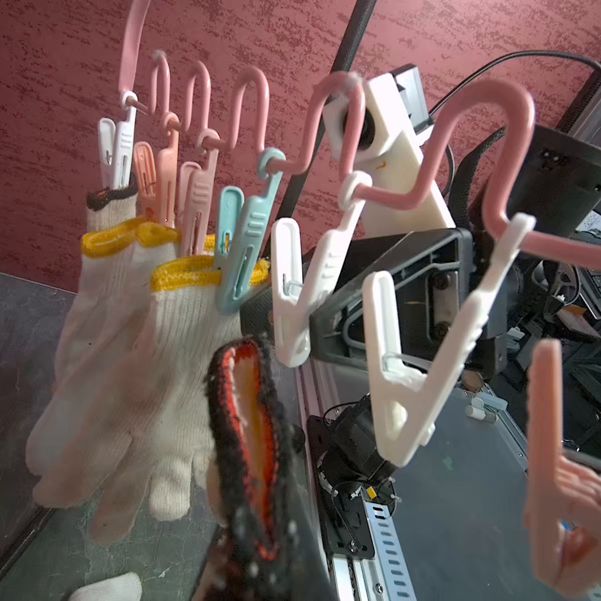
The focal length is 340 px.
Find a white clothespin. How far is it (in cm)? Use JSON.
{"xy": [294, 305], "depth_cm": 13.0}
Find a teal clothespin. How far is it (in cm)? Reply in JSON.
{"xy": [237, 266], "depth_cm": 15.5}
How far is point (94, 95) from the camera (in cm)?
51.7
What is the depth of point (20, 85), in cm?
50.7
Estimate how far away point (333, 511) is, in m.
0.467
